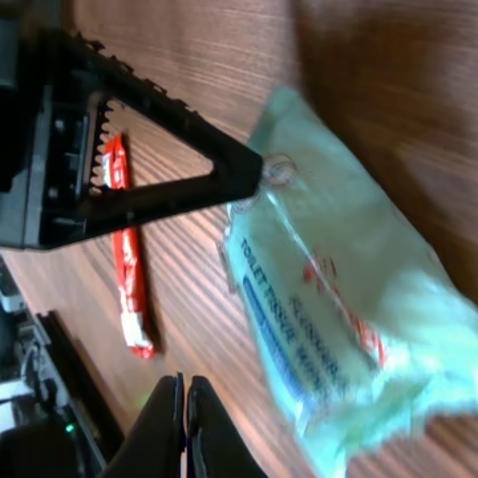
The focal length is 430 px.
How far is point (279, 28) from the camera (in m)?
0.179
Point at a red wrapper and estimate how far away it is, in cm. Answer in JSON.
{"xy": [116, 161], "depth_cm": 29.7}
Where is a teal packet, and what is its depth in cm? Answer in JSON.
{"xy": [384, 352], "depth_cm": 12.1}
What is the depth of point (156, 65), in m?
0.256
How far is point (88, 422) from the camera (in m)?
0.358
